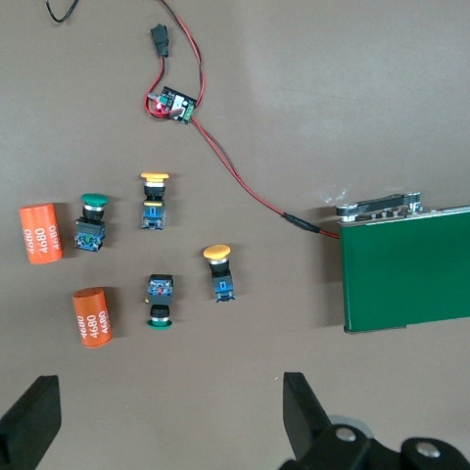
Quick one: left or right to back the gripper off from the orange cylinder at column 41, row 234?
right
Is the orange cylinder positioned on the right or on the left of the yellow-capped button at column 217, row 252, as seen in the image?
left
